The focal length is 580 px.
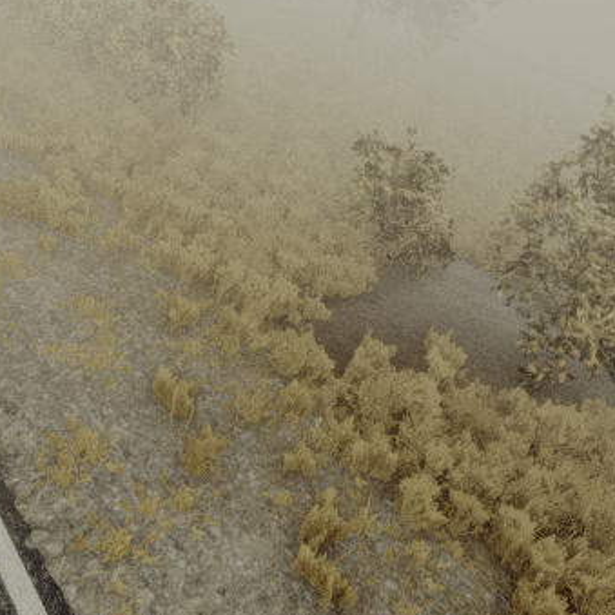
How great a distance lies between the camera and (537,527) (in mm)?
6833

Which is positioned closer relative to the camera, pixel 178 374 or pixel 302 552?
pixel 302 552

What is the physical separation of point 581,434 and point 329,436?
11.0ft

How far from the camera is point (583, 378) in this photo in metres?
10.0

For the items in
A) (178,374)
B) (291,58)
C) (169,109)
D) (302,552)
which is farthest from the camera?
(291,58)

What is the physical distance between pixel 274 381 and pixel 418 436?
5.61 feet

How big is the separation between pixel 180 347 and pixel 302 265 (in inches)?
110

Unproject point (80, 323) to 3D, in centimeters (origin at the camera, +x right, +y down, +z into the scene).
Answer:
(-268, 18, 661)

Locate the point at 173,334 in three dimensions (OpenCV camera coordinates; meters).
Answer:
(-1.67, 0.31, 7.05)

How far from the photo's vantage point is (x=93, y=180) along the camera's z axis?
30.0 ft

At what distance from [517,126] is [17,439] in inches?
854

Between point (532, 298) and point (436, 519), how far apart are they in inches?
276

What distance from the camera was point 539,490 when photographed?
7101 mm

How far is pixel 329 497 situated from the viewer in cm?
569

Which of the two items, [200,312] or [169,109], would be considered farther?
[169,109]

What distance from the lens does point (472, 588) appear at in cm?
586

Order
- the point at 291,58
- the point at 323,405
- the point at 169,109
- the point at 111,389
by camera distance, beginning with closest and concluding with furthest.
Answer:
the point at 111,389, the point at 323,405, the point at 169,109, the point at 291,58

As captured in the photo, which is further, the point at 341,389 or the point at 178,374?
the point at 341,389

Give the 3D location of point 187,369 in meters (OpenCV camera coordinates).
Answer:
(-1.41, 0.68, 6.68)

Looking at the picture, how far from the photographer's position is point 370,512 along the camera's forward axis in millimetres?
6082

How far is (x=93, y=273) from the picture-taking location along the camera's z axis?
7.43 metres

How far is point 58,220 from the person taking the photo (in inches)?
300

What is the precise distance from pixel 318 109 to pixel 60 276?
11.4m
